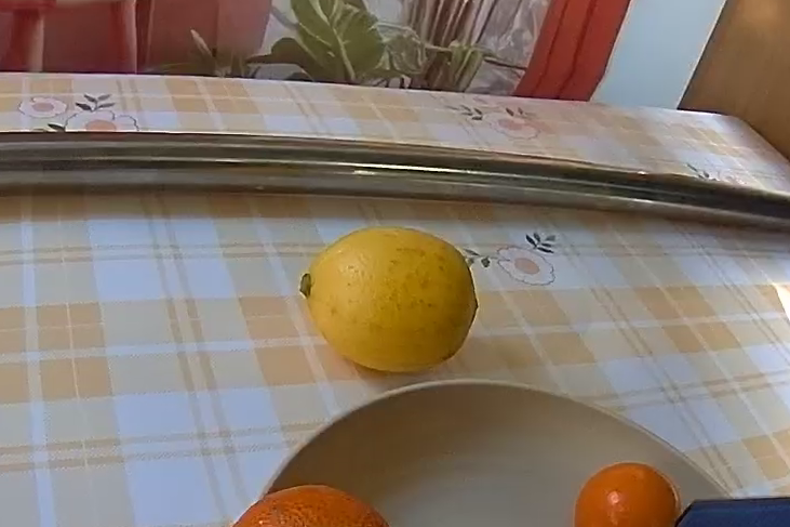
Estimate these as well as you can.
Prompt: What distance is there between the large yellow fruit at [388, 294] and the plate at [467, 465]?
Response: 6.6 centimetres.

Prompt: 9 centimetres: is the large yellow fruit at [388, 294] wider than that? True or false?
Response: False.

